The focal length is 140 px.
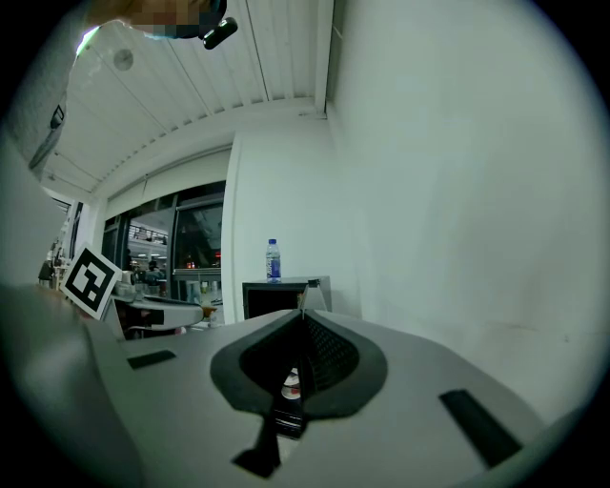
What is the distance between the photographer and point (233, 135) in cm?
133.6

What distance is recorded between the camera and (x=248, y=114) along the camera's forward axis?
1.23 meters

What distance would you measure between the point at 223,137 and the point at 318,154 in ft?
3.86

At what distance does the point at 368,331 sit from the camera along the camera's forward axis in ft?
0.23

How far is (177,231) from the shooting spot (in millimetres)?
1397

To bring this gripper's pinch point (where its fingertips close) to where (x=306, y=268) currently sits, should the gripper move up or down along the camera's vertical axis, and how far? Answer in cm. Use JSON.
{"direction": "down", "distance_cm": 14.2}

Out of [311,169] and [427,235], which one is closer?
[427,235]

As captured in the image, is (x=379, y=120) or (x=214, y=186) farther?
(x=214, y=186)

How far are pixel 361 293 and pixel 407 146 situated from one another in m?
0.80

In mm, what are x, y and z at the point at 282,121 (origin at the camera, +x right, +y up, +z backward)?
(-253, 1289, -1280)

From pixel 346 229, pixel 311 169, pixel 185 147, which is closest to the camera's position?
pixel 346 229

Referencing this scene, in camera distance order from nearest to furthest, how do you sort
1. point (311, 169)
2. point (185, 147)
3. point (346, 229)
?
1. point (346, 229)
2. point (311, 169)
3. point (185, 147)

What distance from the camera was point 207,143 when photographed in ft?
4.42

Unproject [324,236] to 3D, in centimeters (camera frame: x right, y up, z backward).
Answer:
(13.4, 2.7, -103.2)

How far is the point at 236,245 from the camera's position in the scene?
1057mm

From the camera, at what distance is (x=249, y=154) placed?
120.5 centimetres

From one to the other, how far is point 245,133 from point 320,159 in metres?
0.89

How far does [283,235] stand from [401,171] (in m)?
0.83

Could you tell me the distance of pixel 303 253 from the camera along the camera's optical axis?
101.8cm

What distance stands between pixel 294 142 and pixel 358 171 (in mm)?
736

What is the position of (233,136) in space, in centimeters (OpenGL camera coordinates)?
(-83.8, 121.0, -135.2)

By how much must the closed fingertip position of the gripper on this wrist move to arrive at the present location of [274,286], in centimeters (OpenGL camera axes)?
(-13.0, -14.9, -50.2)

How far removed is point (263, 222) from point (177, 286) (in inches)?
55.24

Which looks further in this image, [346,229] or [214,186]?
[214,186]

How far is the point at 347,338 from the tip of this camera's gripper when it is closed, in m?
0.05

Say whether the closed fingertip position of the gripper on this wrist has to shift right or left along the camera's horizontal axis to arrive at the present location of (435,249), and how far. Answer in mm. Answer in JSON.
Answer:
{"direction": "right", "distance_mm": 414}

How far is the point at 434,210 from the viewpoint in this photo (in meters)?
0.35
